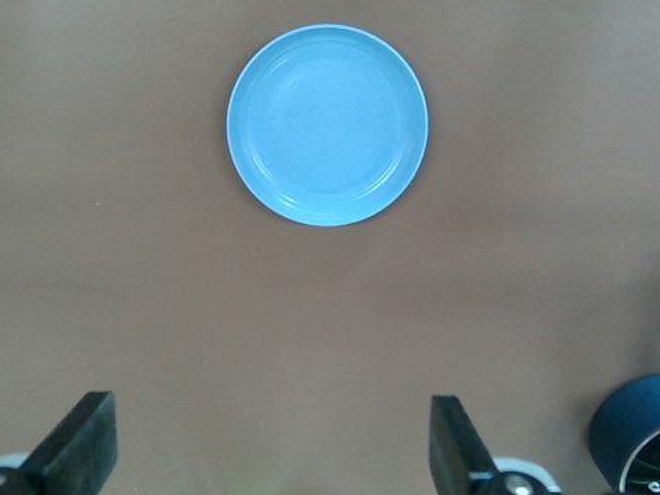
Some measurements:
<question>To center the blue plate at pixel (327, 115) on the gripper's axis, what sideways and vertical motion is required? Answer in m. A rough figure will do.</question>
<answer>0.03 to the right / 0.11 up</answer>
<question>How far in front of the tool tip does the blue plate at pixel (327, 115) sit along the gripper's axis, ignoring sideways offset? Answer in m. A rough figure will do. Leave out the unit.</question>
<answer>0.40</answer>
